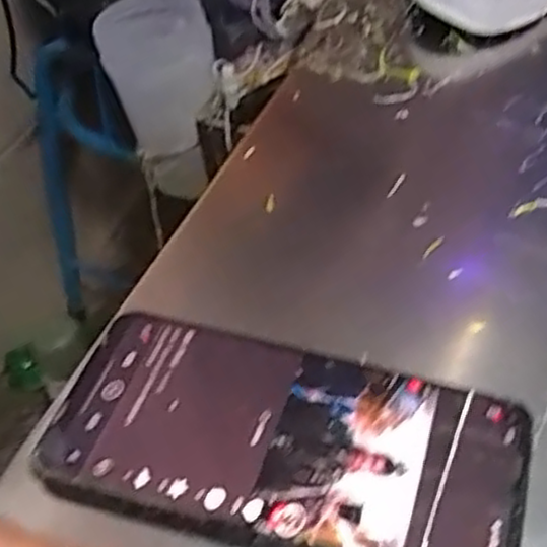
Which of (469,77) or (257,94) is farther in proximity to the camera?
(257,94)

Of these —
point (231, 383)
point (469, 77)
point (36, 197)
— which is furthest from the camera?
point (36, 197)

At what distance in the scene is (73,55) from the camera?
0.889 m

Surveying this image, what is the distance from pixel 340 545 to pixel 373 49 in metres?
0.280

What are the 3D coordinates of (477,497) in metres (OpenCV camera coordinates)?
(0.066, 0.072, 0.238)

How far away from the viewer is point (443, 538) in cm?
23.1

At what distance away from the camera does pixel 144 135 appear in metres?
0.532

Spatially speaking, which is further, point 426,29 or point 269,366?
point 426,29

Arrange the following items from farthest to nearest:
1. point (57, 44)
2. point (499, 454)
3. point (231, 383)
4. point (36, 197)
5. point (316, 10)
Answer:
point (36, 197), point (57, 44), point (316, 10), point (231, 383), point (499, 454)

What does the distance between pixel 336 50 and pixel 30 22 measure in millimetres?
559

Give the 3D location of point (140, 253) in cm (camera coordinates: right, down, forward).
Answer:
(-23.1, -3.5, 135.2)

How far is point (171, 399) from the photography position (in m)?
0.270

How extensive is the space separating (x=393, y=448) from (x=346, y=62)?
0.236 m

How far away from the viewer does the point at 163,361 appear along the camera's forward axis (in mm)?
282

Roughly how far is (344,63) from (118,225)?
3.210ft

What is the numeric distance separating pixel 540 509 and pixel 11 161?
1.029 meters

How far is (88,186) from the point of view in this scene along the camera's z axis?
1.221m

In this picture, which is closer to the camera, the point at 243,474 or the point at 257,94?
the point at 243,474

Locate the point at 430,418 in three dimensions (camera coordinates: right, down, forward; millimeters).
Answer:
(55, 50, 259)

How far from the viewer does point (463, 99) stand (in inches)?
15.73

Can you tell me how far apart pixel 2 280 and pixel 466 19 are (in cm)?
89.2

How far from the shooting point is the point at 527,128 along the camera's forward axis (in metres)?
0.377

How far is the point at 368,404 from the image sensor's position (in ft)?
0.865
